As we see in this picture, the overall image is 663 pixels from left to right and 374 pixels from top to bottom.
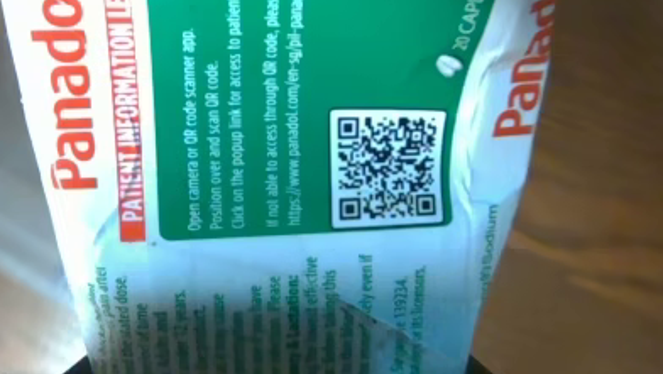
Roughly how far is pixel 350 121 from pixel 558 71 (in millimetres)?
310

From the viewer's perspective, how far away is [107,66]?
55mm

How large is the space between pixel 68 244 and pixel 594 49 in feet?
1.12

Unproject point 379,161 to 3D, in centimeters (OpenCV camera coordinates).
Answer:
(0.5, -0.3, 6.2)

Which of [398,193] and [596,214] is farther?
[596,214]

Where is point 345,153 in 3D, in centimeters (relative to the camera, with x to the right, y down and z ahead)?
(0.1, -0.4, 6.1)

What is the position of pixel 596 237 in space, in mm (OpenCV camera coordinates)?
(153, 29, 335)

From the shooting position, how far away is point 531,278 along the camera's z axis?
0.34m

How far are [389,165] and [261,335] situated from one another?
0.081 ft

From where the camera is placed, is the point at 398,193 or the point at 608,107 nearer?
the point at 398,193

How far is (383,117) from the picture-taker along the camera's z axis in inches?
2.40

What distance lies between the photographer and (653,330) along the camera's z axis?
0.34 m

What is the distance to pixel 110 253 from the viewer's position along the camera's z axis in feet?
0.20

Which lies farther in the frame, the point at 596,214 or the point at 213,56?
the point at 596,214

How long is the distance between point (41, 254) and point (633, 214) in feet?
1.18

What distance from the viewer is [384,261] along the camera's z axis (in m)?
0.06

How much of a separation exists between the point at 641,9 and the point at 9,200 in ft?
1.33

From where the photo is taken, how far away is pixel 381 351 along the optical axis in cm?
6.7

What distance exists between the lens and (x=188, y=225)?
0.06 metres

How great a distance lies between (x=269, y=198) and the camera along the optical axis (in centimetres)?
6.0
